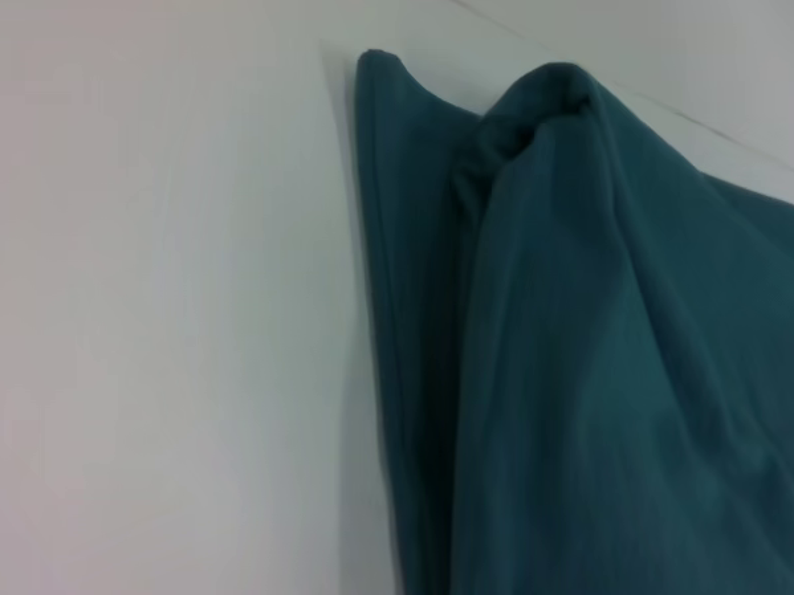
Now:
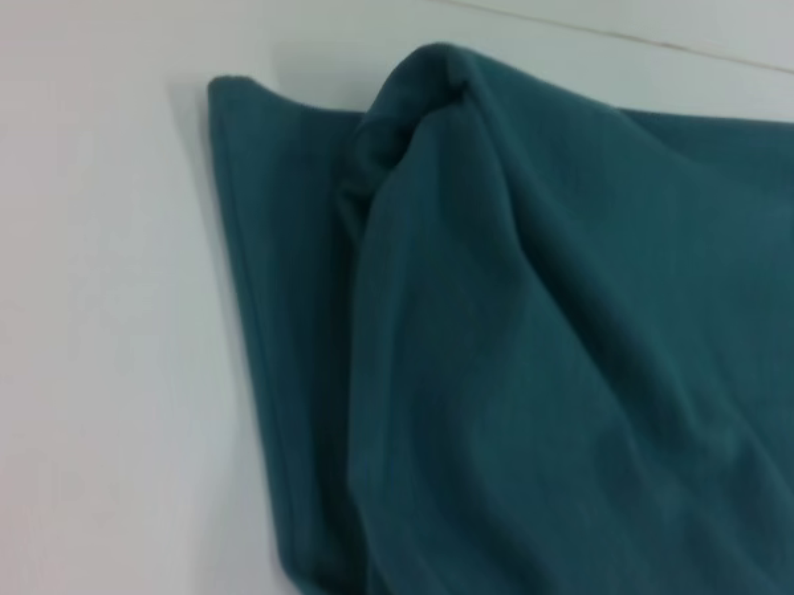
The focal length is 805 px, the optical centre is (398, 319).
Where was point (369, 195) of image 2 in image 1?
[488, 176]
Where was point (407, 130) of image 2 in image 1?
[526, 129]
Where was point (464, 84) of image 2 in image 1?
[585, 98]
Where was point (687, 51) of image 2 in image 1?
[729, 134]
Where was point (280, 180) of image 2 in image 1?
[412, 150]
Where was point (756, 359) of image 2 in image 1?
[778, 395]
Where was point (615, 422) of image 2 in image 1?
[672, 411]
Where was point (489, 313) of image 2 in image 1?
[585, 290]
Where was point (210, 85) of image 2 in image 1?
[363, 55]
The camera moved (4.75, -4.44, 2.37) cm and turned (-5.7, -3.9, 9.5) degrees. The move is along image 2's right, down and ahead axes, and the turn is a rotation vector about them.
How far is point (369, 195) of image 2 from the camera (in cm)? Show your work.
In image 1: (488, 176)
Lens distortion: small
With the camera's turn undone = (488, 176) rotated by (5.7, 3.9, -9.5) degrees = (514, 72)
Disparity in x = 514 - 369 = 145 px
Pixels from centre = 514 - 398 = 116 px
Depth = (focal length * move right - pixels from centre * move ahead) / disparity = (805 * 4.75 - 116 * 2.37) / 145 = (3823.75 - 274.92) / 145 = 3548.83 / 145 = 24.5 cm
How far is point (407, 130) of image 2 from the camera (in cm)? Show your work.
In image 1: (526, 129)
Lens distortion: small
With the camera's turn undone = (526, 129) rotated by (5.7, 3.9, -9.5) degrees = (546, 15)
Disparity in x = 546 - 407 = 139 px
Pixels from centre = 546 - 398 = 148 px
Depth = (focal length * move right - pixels from centre * move ahead) / disparity = (805 * 4.75 - 148 * 2.37) / 139 = (3823.75 - 350.76) / 139 = 3472.99 / 139 = 25.0 cm
